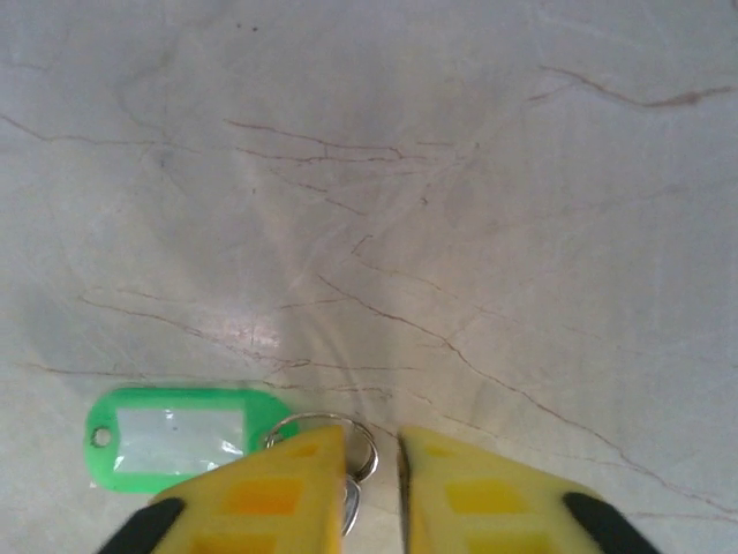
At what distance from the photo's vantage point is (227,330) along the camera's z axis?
0.09m

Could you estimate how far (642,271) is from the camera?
0.08m

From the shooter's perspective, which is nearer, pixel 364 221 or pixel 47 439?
pixel 364 221

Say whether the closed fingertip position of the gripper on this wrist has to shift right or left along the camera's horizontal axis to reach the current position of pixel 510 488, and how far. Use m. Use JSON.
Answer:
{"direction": "right", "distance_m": 0.020}

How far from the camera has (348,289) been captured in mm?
87

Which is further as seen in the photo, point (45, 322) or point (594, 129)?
point (45, 322)

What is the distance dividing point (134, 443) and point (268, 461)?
0.151ft

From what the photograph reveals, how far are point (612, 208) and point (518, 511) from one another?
0.05 meters

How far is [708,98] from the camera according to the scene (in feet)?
0.24

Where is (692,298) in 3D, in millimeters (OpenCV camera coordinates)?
(60, 4, 81)

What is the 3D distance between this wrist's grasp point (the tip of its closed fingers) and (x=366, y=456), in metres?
0.006

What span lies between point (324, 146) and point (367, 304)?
0.099 feet

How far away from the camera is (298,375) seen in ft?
0.31

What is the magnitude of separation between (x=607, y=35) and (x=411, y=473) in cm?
7.5

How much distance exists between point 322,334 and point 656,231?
64 mm

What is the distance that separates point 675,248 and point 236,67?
83mm

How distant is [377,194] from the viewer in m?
0.08

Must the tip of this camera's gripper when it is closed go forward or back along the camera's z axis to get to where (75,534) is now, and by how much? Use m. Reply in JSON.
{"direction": "forward", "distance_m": 0.020}

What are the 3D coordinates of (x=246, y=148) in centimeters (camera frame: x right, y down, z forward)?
(-2.1, -2.3, 8.1)

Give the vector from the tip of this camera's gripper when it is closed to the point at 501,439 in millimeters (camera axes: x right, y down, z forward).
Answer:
(27, -2, 1)

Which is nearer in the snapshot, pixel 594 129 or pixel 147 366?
pixel 594 129

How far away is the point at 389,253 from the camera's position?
0.276 ft

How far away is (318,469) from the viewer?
0.07 metres

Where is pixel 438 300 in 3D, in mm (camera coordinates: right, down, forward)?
(14, 4, 86)

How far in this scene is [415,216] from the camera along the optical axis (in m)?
0.08
